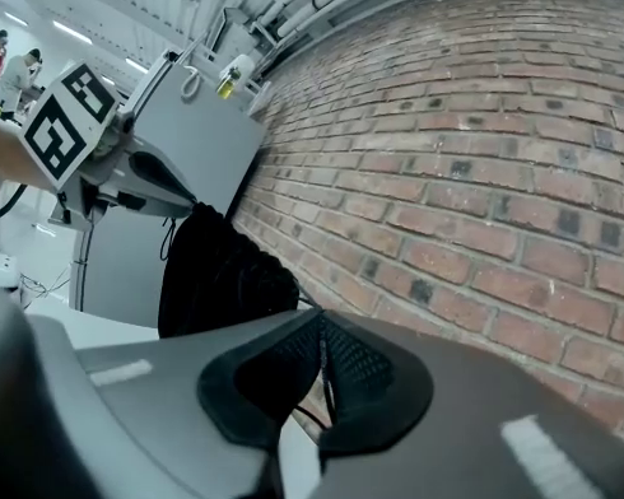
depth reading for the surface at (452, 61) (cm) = 28.1
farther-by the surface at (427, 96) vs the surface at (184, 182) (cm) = 12.8
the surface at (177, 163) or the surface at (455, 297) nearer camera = surface at (455, 297)
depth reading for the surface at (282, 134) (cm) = 80.2
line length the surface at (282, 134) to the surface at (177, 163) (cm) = 47.9
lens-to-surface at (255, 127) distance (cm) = 72.0
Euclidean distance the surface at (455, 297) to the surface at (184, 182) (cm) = 41.2
